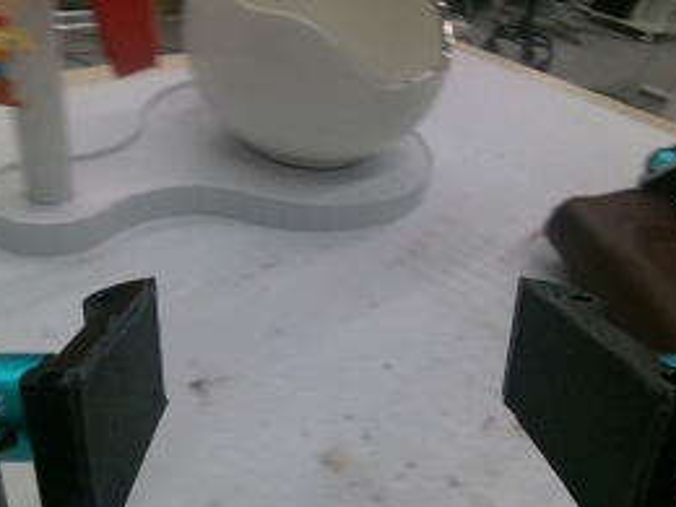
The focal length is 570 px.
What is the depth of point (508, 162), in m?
0.37
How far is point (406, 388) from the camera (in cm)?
20.6
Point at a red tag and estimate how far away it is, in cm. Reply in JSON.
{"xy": [133, 29], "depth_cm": 19.1}
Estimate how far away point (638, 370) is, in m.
0.07
